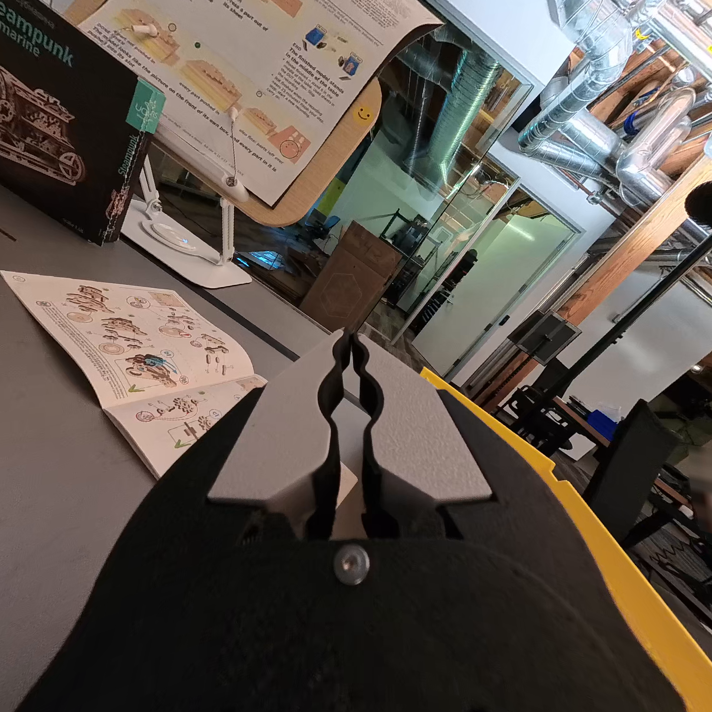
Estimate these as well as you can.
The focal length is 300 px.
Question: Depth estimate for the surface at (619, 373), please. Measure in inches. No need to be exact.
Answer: 175

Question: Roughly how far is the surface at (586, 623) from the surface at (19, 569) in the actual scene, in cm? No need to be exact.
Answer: 19

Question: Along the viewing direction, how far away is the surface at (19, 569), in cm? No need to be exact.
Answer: 12

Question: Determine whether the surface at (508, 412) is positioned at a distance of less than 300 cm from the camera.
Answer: no

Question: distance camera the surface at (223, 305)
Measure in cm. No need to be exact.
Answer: 40

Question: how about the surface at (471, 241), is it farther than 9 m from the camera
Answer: no

